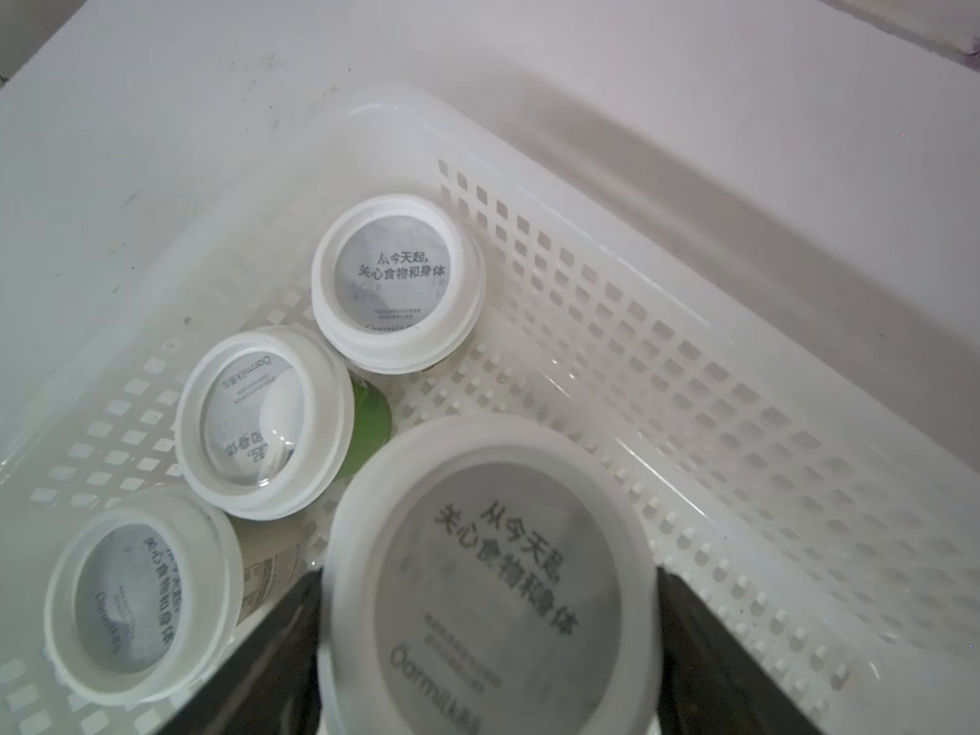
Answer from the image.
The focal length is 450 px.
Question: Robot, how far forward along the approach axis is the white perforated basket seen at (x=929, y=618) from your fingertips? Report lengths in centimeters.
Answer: 4.4 cm

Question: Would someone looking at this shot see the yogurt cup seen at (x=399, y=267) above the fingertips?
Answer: Yes

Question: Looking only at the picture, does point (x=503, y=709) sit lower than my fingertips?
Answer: Yes

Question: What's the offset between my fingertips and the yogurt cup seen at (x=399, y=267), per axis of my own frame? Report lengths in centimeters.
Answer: Left: 3.5 cm / up: 2.9 cm / forward: 11.5 cm

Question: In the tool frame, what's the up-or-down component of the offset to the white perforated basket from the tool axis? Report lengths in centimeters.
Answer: Down: 7.1 cm

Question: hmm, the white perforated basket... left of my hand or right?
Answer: Right

